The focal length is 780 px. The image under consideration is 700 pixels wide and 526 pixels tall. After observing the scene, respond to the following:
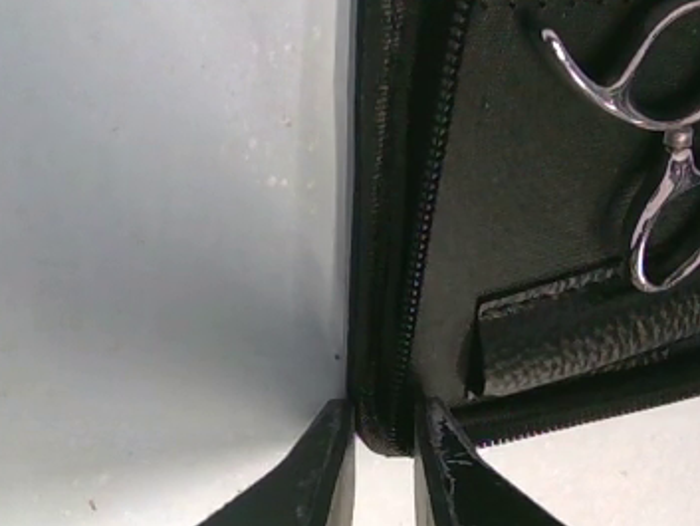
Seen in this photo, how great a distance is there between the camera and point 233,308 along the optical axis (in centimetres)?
12.7

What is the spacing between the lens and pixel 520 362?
0.474 feet

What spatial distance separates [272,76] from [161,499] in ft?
0.26

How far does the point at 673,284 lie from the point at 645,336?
12mm

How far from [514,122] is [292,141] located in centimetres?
3.5

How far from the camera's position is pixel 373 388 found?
140mm

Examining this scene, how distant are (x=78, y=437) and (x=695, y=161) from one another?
0.387 feet

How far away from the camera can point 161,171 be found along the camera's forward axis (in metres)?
0.11

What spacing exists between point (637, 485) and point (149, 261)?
0.15m

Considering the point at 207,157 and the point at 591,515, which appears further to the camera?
the point at 591,515

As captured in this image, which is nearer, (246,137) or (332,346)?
(246,137)

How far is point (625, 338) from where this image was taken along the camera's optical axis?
15.3 cm

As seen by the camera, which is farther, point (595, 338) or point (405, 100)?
point (595, 338)

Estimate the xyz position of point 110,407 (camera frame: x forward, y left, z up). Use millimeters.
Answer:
(126, 39, -24)

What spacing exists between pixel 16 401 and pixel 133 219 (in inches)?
1.34

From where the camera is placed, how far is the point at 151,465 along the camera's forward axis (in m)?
0.14

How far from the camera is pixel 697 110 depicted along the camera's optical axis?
0.13 metres

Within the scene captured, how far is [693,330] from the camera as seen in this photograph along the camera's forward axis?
16.0 cm

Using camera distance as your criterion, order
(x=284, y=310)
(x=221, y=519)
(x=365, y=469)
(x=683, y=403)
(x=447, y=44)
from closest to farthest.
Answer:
1. (x=221, y=519)
2. (x=447, y=44)
3. (x=284, y=310)
4. (x=365, y=469)
5. (x=683, y=403)

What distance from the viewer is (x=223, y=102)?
0.365 ft

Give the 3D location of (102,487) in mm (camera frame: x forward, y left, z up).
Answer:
(133, 42, -38)

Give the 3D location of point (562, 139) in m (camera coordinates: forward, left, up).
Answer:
(0.128, -0.035, 0.020)

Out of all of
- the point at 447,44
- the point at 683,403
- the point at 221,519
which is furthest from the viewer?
the point at 683,403
